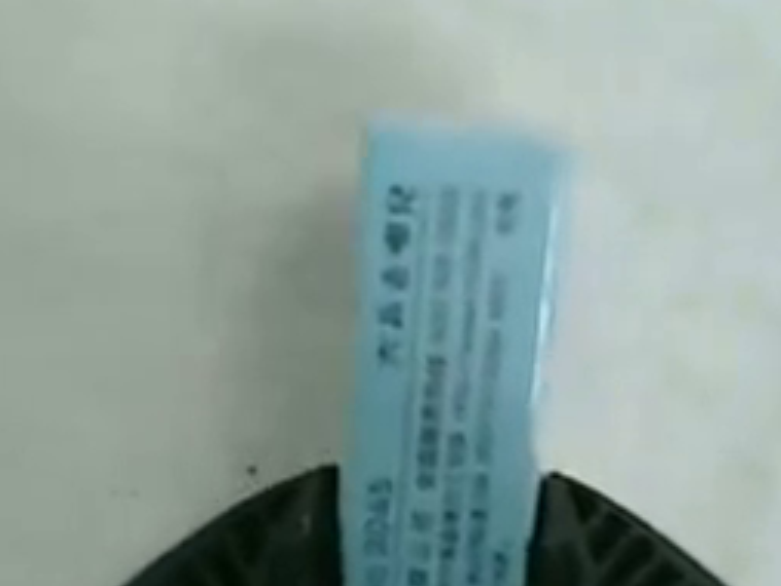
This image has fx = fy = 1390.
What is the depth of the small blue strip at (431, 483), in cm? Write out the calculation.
Real span ≈ 1.7 cm
Opposite edges: (342, 475), (535, 494)
Span in pixels = √((535 - 342)² + (494 - 475)²) = 194 px
Distance = focal length · real span / span in pixels = 1390 · 1.7 / 194 = 12.2 cm
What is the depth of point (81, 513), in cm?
13.8
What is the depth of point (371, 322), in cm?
12.0
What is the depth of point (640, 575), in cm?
11.2
